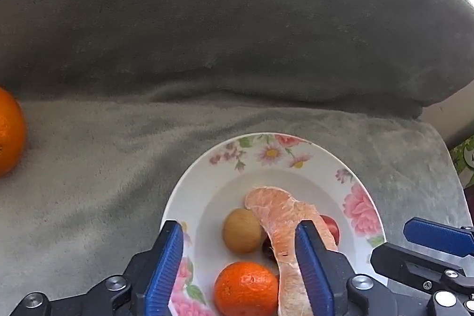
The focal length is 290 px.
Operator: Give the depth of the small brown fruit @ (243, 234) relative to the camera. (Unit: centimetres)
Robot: 18.5
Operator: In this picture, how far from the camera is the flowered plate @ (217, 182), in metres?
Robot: 0.196
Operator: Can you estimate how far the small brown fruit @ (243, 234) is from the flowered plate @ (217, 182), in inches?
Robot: 1.5
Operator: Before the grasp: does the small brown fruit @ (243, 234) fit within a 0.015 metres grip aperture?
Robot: nope
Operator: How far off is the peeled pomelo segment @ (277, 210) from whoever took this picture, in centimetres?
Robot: 19.2
